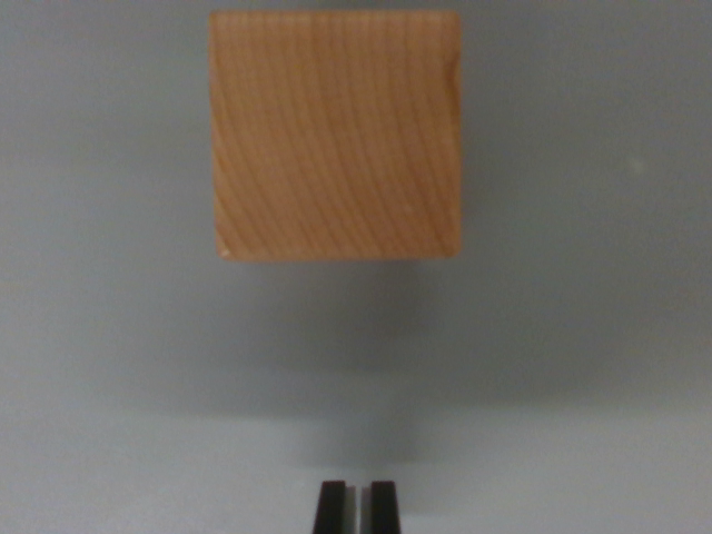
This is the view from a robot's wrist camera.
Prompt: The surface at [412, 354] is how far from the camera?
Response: About 16.5 centimeters.

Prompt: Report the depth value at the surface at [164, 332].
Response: About 16.1 centimeters.

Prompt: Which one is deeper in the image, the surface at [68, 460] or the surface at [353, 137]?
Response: The surface at [68, 460].

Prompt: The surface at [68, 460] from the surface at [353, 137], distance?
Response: About 10.4 centimeters.

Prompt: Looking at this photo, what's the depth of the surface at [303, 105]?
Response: About 11.9 centimeters.

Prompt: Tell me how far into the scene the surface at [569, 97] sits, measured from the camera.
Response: About 16.4 centimeters.

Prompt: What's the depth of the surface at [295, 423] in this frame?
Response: About 16.4 centimeters.

